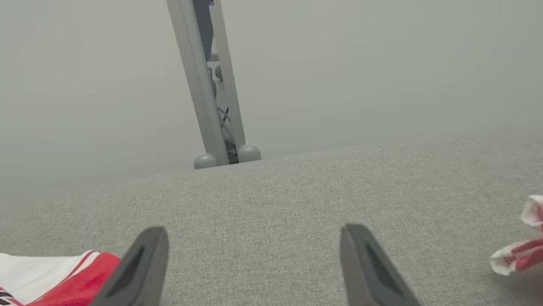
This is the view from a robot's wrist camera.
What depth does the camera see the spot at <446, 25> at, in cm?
67.0 centimeters
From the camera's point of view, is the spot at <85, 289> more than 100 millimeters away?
Yes
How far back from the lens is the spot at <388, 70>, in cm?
69.5 centimeters
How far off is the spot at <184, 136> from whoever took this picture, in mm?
717 millimeters
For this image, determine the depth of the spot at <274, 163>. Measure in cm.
42.3 centimeters
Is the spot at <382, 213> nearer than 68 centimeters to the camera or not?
Yes
